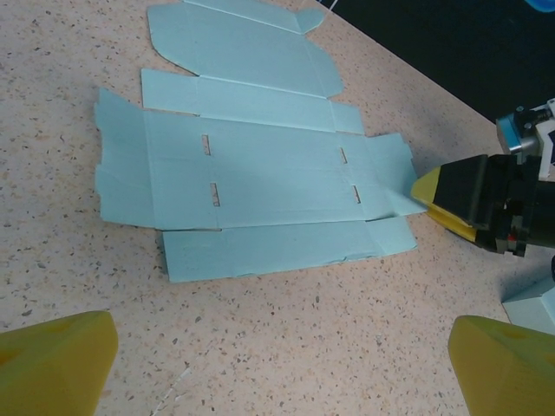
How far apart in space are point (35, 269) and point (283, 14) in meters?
0.38

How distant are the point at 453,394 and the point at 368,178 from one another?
0.21 meters

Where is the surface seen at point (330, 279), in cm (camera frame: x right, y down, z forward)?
(4.4, 5.9, 27.8)

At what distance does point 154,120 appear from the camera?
26.2 cm

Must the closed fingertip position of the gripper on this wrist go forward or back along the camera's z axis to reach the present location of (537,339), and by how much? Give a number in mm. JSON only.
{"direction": "back", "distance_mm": 19}

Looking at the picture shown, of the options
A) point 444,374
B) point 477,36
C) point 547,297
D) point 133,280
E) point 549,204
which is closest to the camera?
point 133,280

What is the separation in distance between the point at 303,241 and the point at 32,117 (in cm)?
21.1

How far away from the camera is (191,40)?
317 millimetres

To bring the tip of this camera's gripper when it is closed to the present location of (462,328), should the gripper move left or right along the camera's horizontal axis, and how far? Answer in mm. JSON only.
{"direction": "right", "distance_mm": 47}

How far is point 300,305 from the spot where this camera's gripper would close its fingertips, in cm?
16.7

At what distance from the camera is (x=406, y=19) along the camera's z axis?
46.2cm

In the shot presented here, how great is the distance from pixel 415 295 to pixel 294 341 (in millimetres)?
140

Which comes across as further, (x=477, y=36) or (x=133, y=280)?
(x=477, y=36)

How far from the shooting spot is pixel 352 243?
305mm

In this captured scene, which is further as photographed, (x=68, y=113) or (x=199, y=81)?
(x=199, y=81)

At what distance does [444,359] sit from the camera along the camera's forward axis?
29.9cm

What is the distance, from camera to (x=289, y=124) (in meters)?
0.33

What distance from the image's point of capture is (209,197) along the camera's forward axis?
25.7cm

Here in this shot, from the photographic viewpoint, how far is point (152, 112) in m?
0.27

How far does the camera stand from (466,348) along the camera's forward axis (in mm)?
86

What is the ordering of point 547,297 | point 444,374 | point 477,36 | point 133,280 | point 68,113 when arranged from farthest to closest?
point 477,36, point 547,297, point 444,374, point 68,113, point 133,280

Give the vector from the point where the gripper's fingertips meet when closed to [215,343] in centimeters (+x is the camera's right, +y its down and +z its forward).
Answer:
(-4.1, 5.3, 12.2)

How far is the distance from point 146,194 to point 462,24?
473mm

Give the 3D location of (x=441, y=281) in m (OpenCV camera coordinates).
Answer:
(0.167, 0.075, 0.341)

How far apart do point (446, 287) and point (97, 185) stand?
32.7 cm

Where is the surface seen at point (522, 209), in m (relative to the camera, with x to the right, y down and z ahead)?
(0.197, 0.001, 0.268)

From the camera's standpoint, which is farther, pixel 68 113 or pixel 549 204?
pixel 549 204
